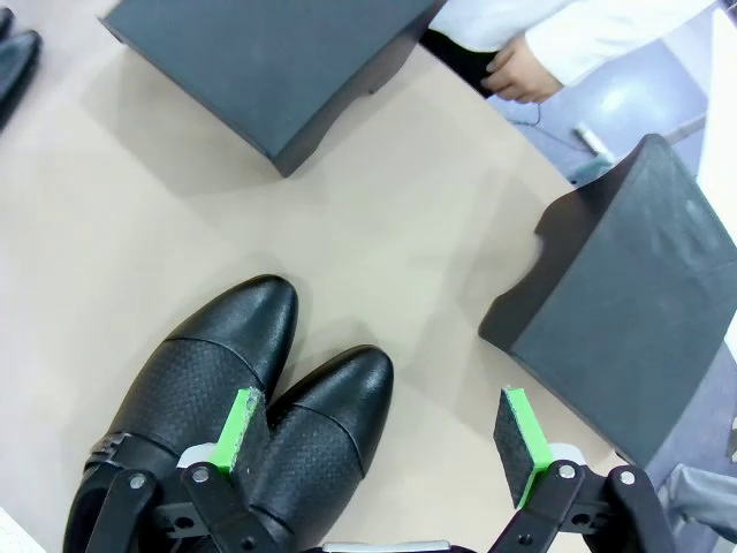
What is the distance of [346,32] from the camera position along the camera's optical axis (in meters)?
0.265

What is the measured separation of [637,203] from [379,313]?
9.24 inches

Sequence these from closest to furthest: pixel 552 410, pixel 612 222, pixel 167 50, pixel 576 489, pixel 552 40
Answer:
pixel 576 489, pixel 167 50, pixel 612 222, pixel 552 410, pixel 552 40

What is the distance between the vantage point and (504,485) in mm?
336

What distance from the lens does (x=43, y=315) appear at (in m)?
0.262

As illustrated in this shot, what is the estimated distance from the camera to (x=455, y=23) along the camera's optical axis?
452 mm

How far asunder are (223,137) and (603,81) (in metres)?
2.123

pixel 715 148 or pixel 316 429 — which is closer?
pixel 316 429

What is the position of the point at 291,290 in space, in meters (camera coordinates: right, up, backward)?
(-0.054, -0.004, -0.288)

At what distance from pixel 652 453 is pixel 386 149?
0.380 meters

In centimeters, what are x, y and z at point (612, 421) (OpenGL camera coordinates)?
(20.7, -11.6, -30.3)

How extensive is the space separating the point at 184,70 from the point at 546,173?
349 mm

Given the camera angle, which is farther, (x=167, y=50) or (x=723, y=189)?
(x=723, y=189)

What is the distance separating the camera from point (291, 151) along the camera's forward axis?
0.283m

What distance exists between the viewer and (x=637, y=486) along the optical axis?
0.076 metres

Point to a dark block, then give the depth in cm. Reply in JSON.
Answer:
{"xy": [622, 310], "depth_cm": 29.6}

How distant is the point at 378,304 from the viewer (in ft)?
1.085

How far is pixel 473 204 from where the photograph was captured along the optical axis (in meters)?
0.367
